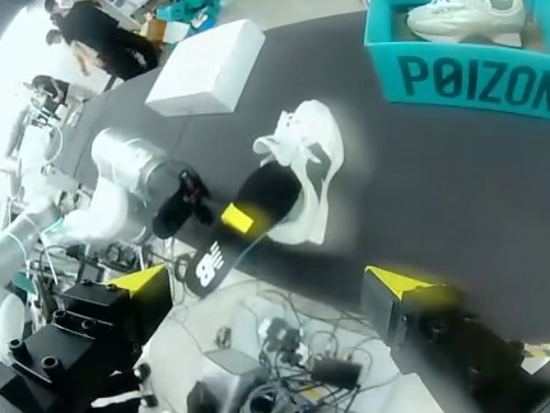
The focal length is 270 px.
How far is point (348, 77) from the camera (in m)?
0.561
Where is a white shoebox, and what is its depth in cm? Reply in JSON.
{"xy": [204, 75], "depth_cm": 70.0}
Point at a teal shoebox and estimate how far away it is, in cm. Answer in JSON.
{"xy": [484, 75], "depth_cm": 29.9}
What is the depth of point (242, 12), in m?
2.598
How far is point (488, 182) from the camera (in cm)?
33.4
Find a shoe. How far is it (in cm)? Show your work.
Location: (306, 144)
Opposite edges: (292, 113), (314, 243)
Apparent span = √((314 - 292)² + (243 - 113)²) = 132 px
Real span ≈ 24.0 cm
Depth = focal length · real span / apparent span = 270 · 24.0 / 132 = 49.1 cm
